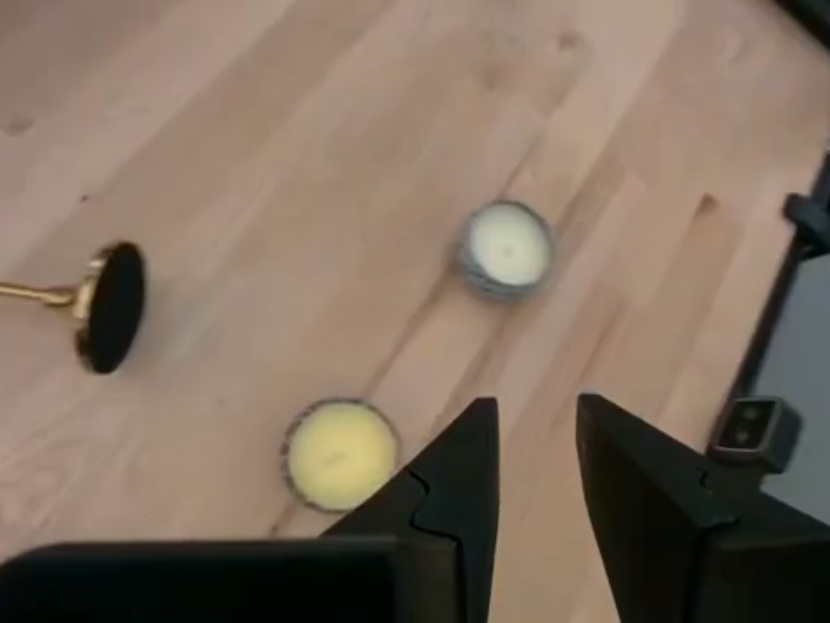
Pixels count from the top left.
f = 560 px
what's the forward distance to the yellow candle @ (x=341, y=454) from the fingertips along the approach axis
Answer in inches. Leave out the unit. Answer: 6.3
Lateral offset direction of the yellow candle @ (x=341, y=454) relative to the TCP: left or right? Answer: left
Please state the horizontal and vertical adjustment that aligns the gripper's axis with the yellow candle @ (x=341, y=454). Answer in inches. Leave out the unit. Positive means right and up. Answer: (-3.4, -4.6)
